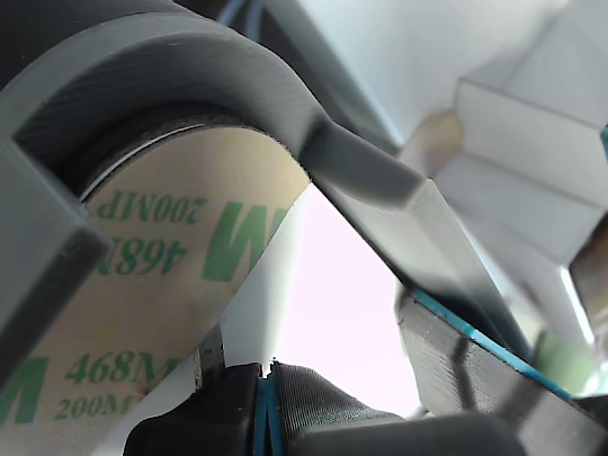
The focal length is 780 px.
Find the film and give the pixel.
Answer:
(158,302)

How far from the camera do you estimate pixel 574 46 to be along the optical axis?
316 millimetres

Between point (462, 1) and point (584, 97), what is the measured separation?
7.0 centimetres

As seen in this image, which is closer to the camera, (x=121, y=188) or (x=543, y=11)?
(x=121, y=188)

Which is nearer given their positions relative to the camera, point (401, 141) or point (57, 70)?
point (57, 70)

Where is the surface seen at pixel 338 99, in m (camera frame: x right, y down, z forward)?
(0.012, -0.047, 0.284)

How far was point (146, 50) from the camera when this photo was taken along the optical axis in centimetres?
9.2

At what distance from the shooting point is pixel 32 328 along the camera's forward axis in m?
0.073

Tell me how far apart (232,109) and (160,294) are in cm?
2.7

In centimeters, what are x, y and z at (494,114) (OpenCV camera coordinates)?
(7.5, -4.5, 29.8)

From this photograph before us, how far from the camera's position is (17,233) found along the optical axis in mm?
76

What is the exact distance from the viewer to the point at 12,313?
0.072 meters

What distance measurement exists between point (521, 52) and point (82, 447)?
273 millimetres

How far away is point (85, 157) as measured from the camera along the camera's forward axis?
0.300 ft

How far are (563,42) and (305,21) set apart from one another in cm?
13.9

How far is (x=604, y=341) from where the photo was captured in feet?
1.255

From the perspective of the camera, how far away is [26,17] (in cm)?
10.5

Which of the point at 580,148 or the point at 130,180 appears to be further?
the point at 580,148
